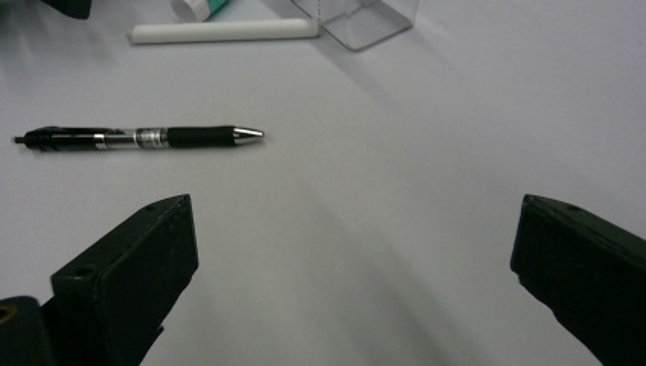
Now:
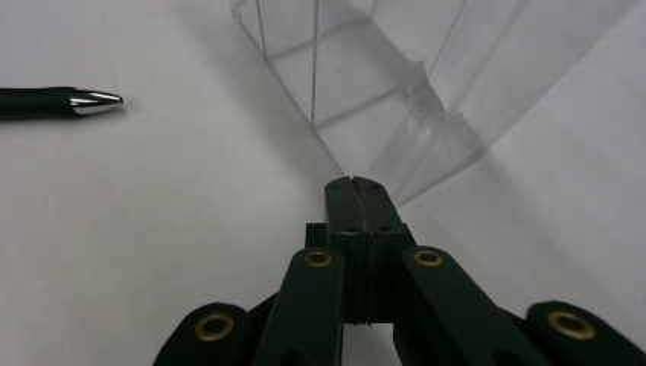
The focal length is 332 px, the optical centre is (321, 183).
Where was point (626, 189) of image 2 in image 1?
out of view
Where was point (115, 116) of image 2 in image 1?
[257, 145]
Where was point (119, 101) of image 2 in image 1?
[261, 135]
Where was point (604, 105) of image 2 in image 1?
[634, 138]
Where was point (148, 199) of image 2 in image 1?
[284, 200]
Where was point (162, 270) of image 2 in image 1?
[298, 247]
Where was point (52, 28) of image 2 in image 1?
[211, 87]
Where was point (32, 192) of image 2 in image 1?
[209, 194]
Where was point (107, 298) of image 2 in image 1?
[263, 262]
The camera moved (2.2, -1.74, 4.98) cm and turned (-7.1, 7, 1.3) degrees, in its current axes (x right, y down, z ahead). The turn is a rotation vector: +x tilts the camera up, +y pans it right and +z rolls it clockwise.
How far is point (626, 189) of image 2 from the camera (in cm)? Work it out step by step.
In image 1: out of view, so can't triangulate
Estimated depth ~ 13.0 cm
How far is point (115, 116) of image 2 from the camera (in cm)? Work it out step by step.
In image 1: (257, 145)
Lens distortion: small
Without the rotation = (257, 145) rotated by (7.1, -7, -1.3) degrees = (210, 103)
Shift in x = 210 - 115 = 95 px
Pixels from centre = 210 - 321 = -111 px
Depth = (focal length * move right - pixels from centre * move ahead) / shift = (332 * 2.2 - (-111) * 4.98) / 95 = (730.4 - (-552.78)) / 95 = 1283.18 / 95 = 13.5 cm
